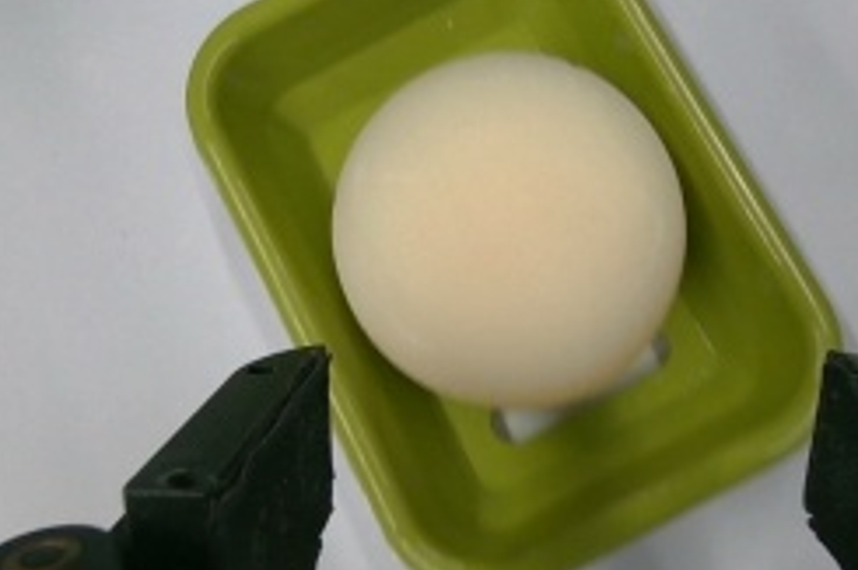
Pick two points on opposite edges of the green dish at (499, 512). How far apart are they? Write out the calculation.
Physical span: about 8.7 cm
Edges: (310, 342), (714, 125)
Span in pixels = sqrt((714 - 310)^2 + (342 - 125)^2) = 459 px
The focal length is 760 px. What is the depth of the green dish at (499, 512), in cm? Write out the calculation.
Distance = focal length * physical span / span in pixels = 760 * 8.7 / 459 = 14.4 cm
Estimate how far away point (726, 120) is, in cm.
18.2
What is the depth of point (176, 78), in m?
0.20
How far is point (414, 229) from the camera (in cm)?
13.3
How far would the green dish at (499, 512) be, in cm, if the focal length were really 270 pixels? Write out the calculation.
Distance = focal length * physical span / span in pixels = 270 * 8.7 / 459 = 5.1 cm
